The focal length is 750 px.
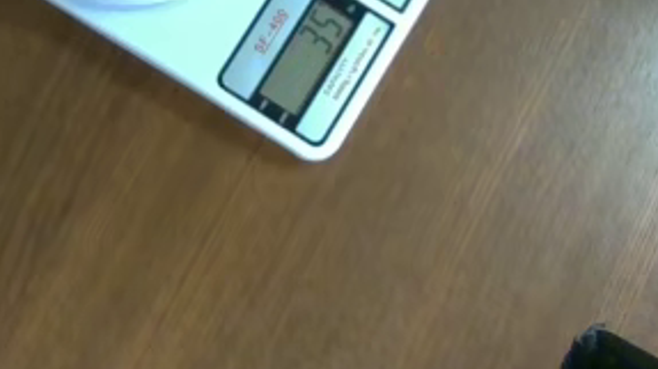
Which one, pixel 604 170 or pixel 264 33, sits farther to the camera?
pixel 604 170

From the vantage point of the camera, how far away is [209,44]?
0.324 meters

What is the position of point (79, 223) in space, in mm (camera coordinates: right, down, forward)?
(-115, 18, 335)

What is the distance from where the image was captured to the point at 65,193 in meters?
0.335

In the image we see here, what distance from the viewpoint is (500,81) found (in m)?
0.361

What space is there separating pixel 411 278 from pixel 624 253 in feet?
0.318

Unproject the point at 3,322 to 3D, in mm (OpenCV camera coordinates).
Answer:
(-147, 63, 328)

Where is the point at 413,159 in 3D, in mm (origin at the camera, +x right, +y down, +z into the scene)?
(38, -12, 354)

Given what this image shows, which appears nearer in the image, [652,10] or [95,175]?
[95,175]

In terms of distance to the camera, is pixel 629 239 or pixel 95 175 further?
pixel 629 239

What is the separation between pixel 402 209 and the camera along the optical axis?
35.1cm

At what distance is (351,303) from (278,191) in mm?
60

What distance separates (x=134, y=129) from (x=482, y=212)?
0.165 m

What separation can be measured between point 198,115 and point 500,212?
14.5 centimetres

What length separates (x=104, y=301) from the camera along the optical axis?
0.333 meters

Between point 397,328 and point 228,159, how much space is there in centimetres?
10.7

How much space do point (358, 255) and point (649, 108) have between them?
0.502ft

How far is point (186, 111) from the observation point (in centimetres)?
34.4

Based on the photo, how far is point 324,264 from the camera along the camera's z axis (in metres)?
0.345

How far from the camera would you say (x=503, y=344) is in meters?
0.351

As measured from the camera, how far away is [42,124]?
33.7cm
